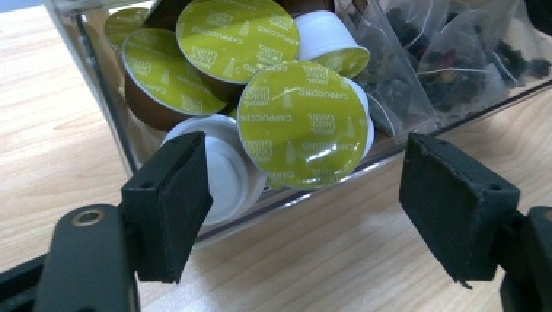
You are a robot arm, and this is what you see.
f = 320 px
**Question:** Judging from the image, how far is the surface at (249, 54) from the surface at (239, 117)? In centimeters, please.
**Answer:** 3 centimeters or so.

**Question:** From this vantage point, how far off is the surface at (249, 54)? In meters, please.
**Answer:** Roughly 0.13 meters.

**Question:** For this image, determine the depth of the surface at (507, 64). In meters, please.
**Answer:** Approximately 0.20 meters.

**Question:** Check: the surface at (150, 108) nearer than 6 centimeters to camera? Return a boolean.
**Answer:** False

